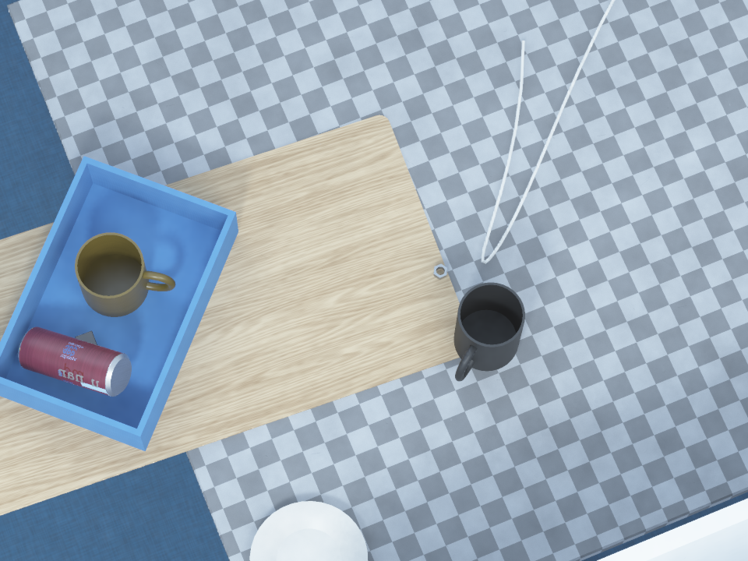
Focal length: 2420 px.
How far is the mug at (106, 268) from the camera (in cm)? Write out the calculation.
Actual span: about 10.3 cm
Edge pixels: (82, 245), (142, 303)
Span in the image = sqrt((142 - 82)^2 + (303 - 245)^2) = 83 px
Distance = focal length * actual span / span in the image = 2420 * 10.3 / 83 = 300.3 cm
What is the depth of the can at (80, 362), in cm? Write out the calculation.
Actual span: about 14.0 cm
Edge pixels: (20, 344), (129, 378)
Span in the image = sqrt((129 - 20)^2 + (378 - 344)^2) = 114 px
Distance = focal length * actual span / span in the image = 2420 * 14.0 / 114 = 297.2 cm
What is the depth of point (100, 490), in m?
3.628
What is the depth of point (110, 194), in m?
3.009
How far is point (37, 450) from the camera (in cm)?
291.3
